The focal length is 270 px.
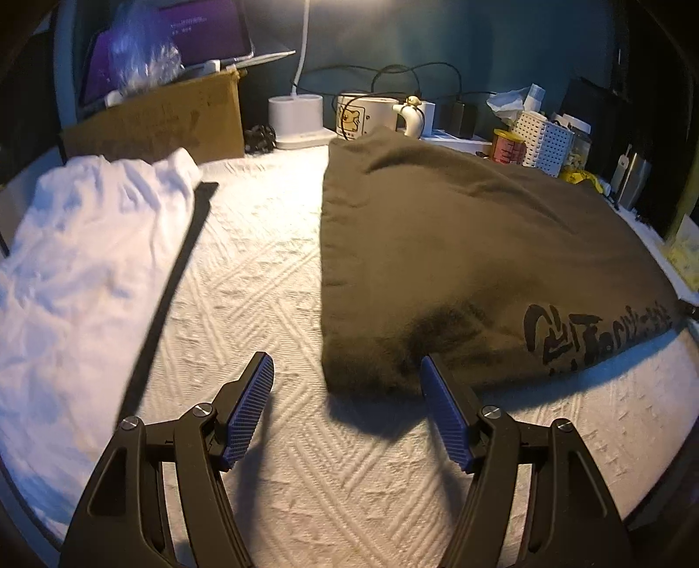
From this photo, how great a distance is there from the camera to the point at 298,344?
0.141 metres

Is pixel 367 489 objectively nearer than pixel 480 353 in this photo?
Yes

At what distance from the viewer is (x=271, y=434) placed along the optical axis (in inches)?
4.21

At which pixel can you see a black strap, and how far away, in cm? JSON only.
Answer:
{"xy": [174, 279], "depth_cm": 16.4}

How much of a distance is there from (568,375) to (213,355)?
0.219m

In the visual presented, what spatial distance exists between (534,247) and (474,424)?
199 mm

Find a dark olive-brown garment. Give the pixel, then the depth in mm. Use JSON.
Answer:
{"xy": [458, 244], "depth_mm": 178}

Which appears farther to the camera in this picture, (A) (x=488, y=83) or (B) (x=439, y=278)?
(A) (x=488, y=83)

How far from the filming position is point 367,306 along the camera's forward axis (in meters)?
0.140

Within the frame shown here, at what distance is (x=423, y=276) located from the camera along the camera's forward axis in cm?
15.2

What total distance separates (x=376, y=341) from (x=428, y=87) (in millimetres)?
437

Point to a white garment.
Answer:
[83,262]

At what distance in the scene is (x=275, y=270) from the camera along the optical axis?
0.580 feet

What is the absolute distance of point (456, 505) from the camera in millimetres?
85

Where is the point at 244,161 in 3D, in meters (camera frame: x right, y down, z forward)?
(-0.129, -0.159, 0.292)

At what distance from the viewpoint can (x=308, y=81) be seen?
1.141 feet

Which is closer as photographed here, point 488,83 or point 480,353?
point 480,353

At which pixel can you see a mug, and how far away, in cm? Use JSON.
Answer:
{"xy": [362, 116], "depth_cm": 33.1}

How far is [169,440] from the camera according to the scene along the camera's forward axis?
0.061 meters

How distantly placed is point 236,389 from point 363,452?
6.2cm

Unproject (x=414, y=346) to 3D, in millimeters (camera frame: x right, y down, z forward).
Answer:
(31, 27, 123)

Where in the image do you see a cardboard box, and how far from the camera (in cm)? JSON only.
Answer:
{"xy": [166, 118], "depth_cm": 22.2}
